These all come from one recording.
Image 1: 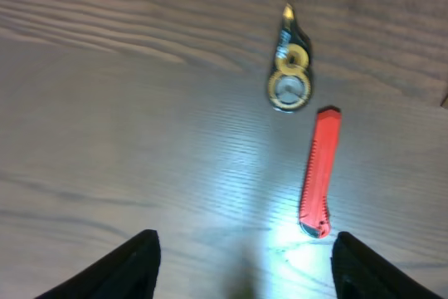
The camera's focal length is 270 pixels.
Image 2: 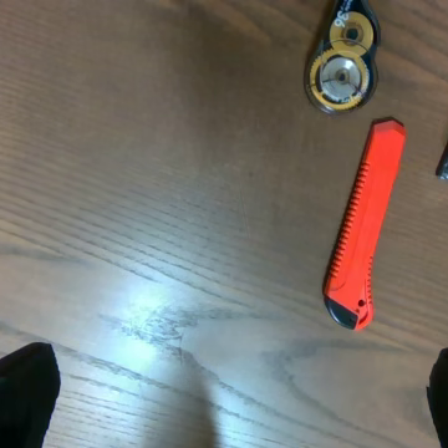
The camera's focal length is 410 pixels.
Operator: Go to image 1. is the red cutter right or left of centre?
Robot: Right.
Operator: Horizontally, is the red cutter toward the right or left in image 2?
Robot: Right.
